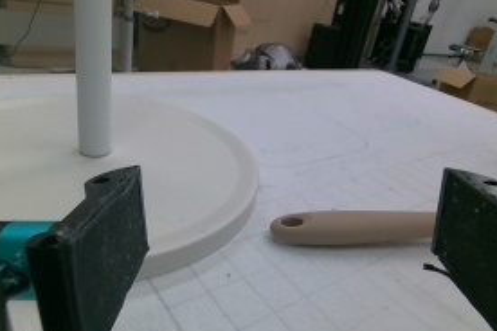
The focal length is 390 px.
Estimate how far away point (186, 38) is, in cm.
228.6
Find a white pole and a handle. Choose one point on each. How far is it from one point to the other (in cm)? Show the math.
White pole: pixel (92, 54), depth ≈ 21.2 cm
Handle: pixel (357, 225), depth ≈ 21.9 cm
Offset across the image ≈ 17.3 cm
Depth offset = 21.9 - 21.2 = 0.7 cm
Distance = sqrt(offset across the image^2 + depth offset^2) = sqrt(17.3^2 + 0.7^2) = 17.3 cm
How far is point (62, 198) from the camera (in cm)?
19.9
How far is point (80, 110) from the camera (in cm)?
22.8
